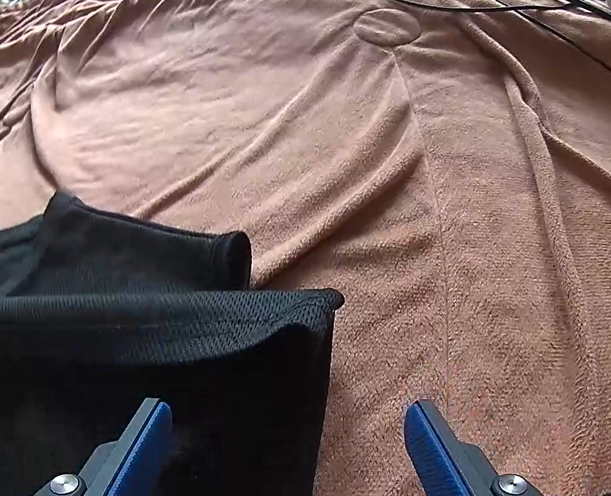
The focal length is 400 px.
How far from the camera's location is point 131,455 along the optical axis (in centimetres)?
7.8

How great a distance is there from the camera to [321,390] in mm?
137

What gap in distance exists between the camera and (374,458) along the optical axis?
0.126m

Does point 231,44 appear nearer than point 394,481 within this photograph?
No

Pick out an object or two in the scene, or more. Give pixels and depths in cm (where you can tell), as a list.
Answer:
- brown blanket (517, 227): 17.8 cm
- thin black cable (518, 8)

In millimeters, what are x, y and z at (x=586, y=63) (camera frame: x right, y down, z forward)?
(206, -145, 216)

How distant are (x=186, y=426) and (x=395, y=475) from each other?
8.0 centimetres

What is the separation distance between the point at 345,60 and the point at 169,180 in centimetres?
14.8

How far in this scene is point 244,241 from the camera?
179 millimetres

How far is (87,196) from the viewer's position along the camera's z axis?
23.3cm

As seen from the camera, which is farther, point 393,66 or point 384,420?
point 393,66

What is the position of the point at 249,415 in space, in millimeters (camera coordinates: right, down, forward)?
(-20, 61, 135)

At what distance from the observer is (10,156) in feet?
0.928

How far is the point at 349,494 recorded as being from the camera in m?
0.119

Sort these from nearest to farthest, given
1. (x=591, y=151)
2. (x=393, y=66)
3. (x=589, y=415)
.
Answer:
(x=589, y=415) < (x=591, y=151) < (x=393, y=66)

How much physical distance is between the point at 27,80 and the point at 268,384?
459 millimetres

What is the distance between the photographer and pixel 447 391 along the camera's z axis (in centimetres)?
13.9

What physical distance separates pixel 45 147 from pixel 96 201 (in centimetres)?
10.5
